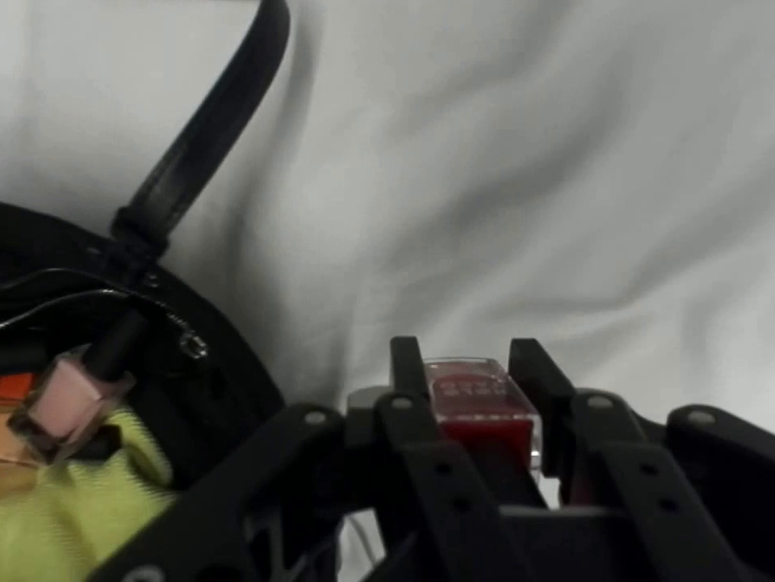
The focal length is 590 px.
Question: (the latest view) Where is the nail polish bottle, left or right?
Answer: left

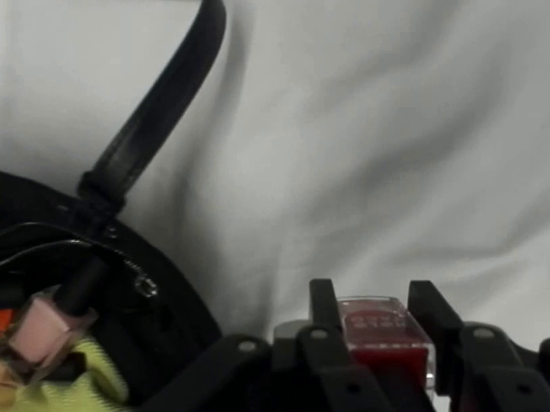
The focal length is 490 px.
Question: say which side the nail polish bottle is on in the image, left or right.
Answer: left

